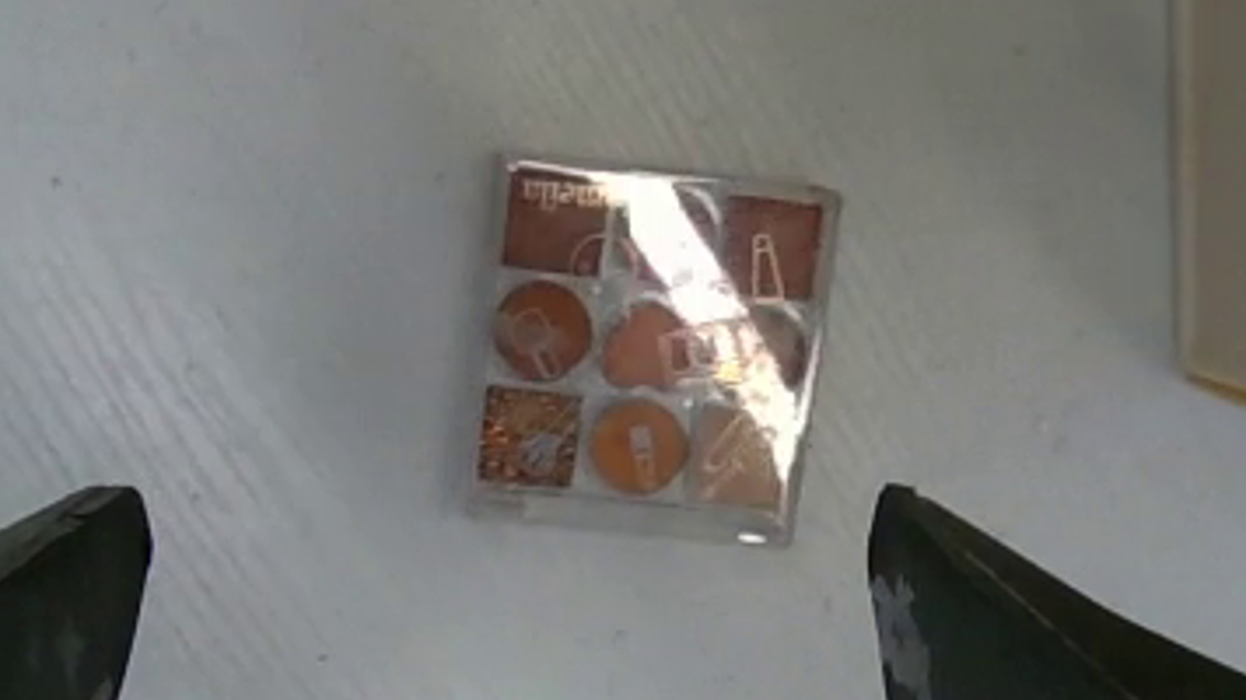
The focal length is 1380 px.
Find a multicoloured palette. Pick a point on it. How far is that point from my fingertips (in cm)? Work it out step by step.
Where the fingertips would meet: at (503, 523), depth ~ 14.9 cm
Multicoloured palette: at (656, 299), depth ~ 26.3 cm
Ahead = object depth - fingertip depth = 26.3 - 14.9 = 11.4 cm
Right of the fingertips ~ 2.4 cm
Down from the fingertips ~ -3.0 cm
Distance = sqrt(ahead**2 + right**2 + down**2) = sqrt(11.4**2 + 2.4**2 + (-3.0)**2) = 12.0 cm
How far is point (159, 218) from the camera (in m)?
0.258
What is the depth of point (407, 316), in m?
0.264
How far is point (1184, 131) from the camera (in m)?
0.270
